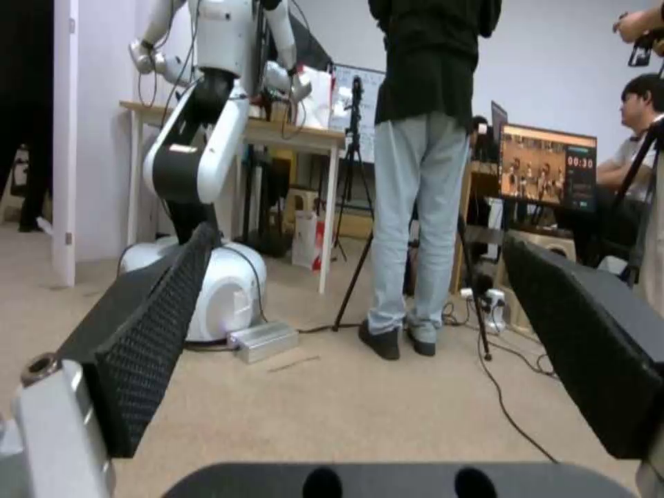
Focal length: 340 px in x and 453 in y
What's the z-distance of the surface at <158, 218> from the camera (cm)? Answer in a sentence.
Measured from the camera, the surface at <158, 218> is 245.5 cm away.

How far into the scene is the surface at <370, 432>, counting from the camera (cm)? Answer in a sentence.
From the viewpoint of this photo, the surface at <370, 432> is 92.2 cm away.

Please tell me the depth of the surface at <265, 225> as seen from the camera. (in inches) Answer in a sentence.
The distance between the lens and the surface at <265, 225> is 117.2 in.

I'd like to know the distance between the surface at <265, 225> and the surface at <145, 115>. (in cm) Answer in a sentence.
The surface at <265, 225> and the surface at <145, 115> are 123.4 cm apart.

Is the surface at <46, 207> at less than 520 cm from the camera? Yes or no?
Yes.

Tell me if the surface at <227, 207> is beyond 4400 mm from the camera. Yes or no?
No.

